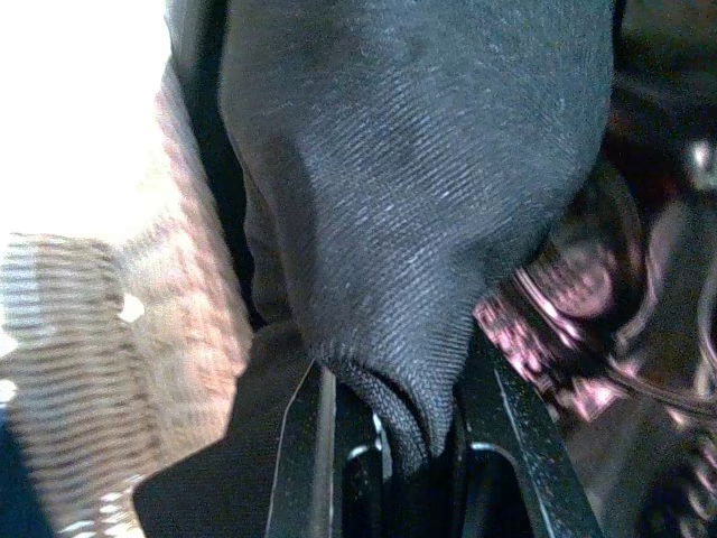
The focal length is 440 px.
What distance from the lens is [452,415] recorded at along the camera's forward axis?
7.9 centimetres

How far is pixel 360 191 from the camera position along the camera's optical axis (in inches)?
3.38

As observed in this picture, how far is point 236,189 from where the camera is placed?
0.675 ft

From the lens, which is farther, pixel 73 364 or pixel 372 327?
pixel 73 364

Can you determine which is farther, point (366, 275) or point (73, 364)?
point (73, 364)

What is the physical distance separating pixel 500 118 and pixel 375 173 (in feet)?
0.10

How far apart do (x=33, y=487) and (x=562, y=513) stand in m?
0.19

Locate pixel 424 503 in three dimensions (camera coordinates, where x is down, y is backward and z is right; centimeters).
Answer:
(4.3, -8.0, 1.2)

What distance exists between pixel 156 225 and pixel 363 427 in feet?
0.52

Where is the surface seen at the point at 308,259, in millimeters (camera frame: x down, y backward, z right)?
(-2, -85, -9)

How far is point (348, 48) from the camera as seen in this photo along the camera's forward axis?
0.09 metres

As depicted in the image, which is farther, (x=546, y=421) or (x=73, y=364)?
(x=73, y=364)

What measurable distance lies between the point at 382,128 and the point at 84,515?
0.20m

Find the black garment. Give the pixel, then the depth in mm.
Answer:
[427, 168], 86 mm

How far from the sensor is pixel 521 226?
0.306ft

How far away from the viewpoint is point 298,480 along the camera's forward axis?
0.07 meters

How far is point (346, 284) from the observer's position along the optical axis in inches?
3.22

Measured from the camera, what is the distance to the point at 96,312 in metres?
0.20
